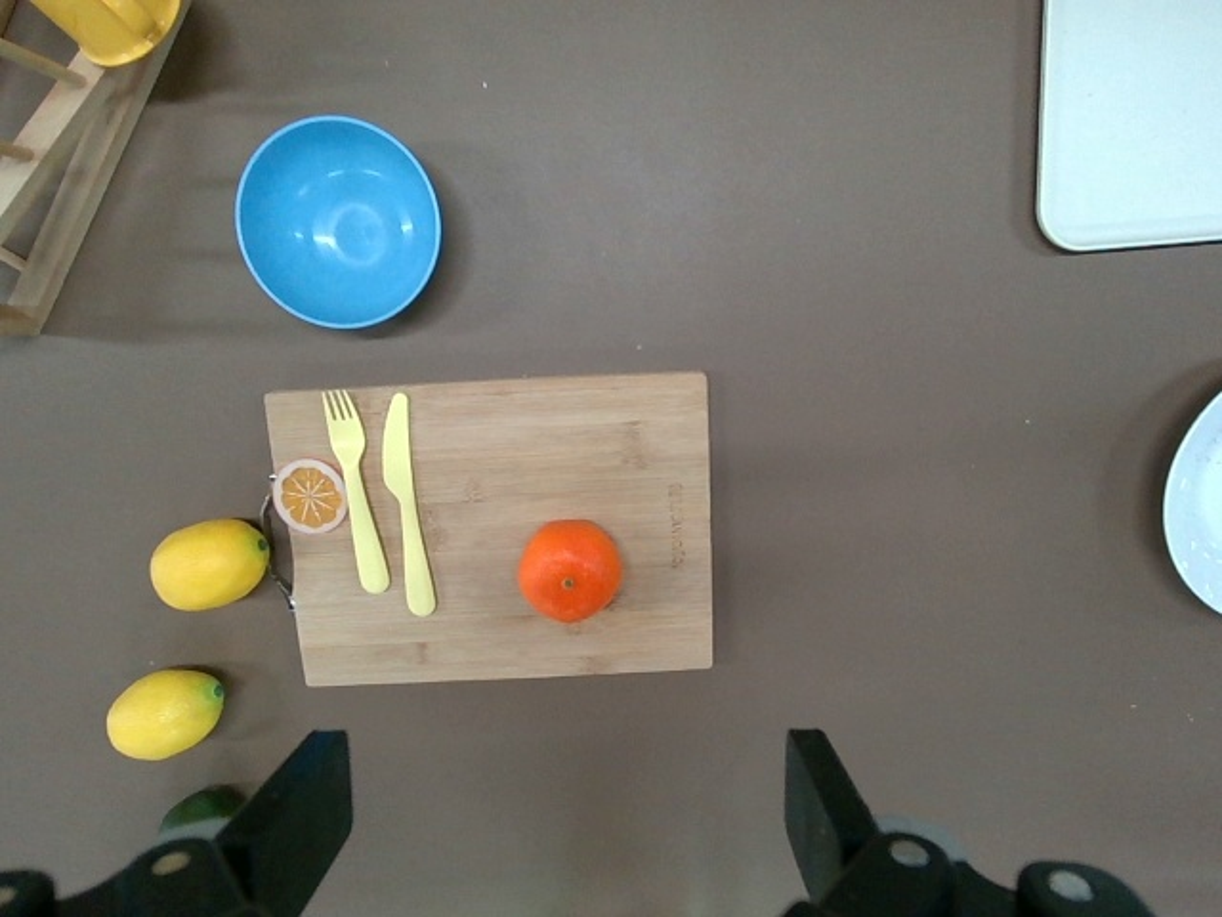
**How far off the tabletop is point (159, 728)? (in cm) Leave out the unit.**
5.5

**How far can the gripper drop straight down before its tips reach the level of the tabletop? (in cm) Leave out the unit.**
41.2

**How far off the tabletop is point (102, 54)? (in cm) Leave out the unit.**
6.4

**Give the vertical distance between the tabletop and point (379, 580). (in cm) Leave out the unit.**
1.5

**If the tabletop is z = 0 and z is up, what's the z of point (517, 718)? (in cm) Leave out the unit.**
0.0

